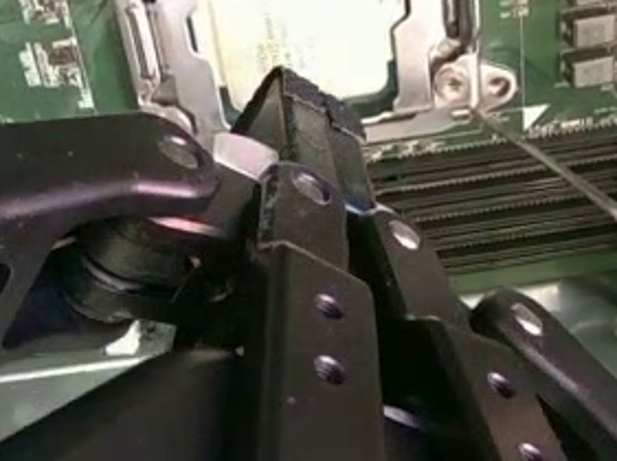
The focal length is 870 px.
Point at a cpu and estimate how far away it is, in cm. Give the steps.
Pixel: (299, 7)
Endpoints: (211, 21), (403, 2)
Apparent size = sqrt((403 - 211)^2 + (21 - 2)^2) = 193 px
Actual size: about 4.5 cm
Depth = focal length * actual size / apparent size = 870 * 4.5 / 193 = 20.3 cm
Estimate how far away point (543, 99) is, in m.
0.22
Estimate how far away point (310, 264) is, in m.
0.10
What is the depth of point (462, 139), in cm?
22.8
